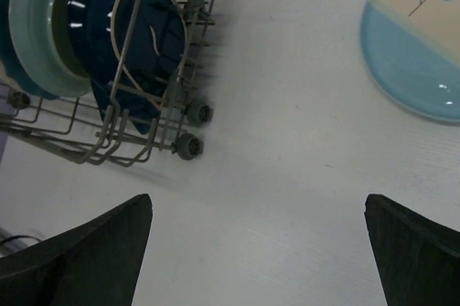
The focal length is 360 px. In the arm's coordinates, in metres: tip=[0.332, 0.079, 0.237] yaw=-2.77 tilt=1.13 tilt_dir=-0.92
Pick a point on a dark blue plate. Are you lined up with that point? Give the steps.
Dark blue plate: pixel (160, 31)
Going straight down, the gripper lands at: (384, 214)
Gap right in the image: about -0.208 m
Gap up in the image: about 0.208 m
Image right, in the arm's axes = (cos(yaw), sin(yaw)) = (cos(-2.77), sin(-2.77)) = (-0.932, -0.363)
Image up, in the arm's axes = (-sin(yaw), cos(yaw)) = (0.363, -0.932)
Move = gap right * image right + gap up * image up = -0.208 * (-0.932, -0.363) + 0.208 * (0.363, -0.932) = (0.269, -0.118) m
Goal = tip + move = (0.332, 0.079) + (0.269, -0.118) = (0.601, -0.039) m
Distance to move = sqrt(0.269^2 + (-0.118)^2) = 0.294 m
Lined up (within 0.02 m)? 0.294 >= 0.02, so no
